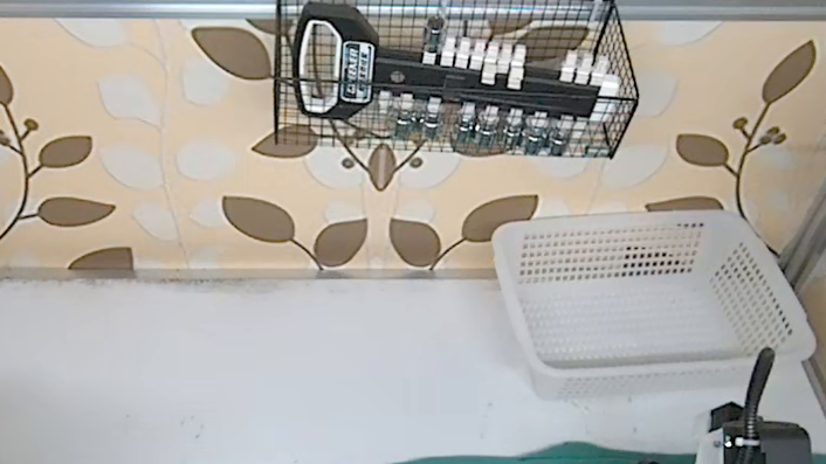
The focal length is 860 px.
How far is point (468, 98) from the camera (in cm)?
86.5
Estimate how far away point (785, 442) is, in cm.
67.1
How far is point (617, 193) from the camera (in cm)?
116.9
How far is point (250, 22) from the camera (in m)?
0.97
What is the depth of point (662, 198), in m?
1.17
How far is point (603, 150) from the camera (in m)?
0.91
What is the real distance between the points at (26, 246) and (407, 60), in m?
0.65
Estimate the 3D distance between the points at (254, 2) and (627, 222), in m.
0.58
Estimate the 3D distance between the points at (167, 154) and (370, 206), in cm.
27.7
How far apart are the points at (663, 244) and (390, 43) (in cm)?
52.8
